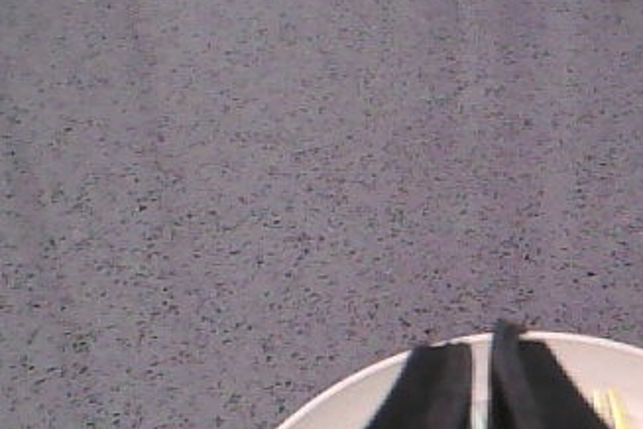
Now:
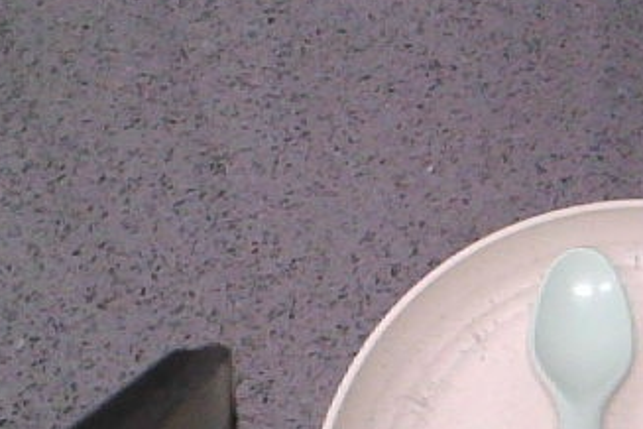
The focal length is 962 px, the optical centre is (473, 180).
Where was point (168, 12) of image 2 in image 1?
[39, 207]
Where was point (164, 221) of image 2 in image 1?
[22, 401]
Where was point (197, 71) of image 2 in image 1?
[65, 258]
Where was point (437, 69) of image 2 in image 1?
[305, 241]
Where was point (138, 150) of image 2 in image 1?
[0, 335]
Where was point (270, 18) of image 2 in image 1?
[142, 206]
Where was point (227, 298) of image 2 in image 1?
out of view
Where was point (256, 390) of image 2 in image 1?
out of view
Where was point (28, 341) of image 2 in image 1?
out of view
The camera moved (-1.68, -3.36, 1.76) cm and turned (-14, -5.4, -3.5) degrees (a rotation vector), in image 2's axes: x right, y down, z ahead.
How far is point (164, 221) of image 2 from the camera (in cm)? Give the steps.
In image 1: (22, 401)
Lens distortion: small
Corrected for the turn = (22, 401) rotated by (14, 5.4, 3.5) degrees = (132, 135)
Parallax in y = 135 - 221 = -86 px
Pixels from centre = 135 - 180 = -45 px
Depth = (focal length · move down - pixels from centre · move ahead) / parallax = (962 · (-3.36) - (-45) · 1.76) / (-86) = (-3232.32 - (-79.2)) / (-86) = -3153.12 / (-86) = 36.7 cm
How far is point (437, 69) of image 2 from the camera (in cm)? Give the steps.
In image 1: (305, 241)
Lens distortion: small
Corrected for the turn = (305, 241) rotated by (14, 5.4, 3.5) degrees = (400, -3)
Parallax in y = -3 - 69 = -72 px
Pixels from centre = -3 - 180 = -183 px
Depth = (focal length · move down - pixels from centre · move ahead) / parallax = (962 · (-3.36) - (-183) · 1.76) / (-72) = (-3232.32 - (-322.08)) / (-72) = -2910.24 / (-72) = 40.4 cm
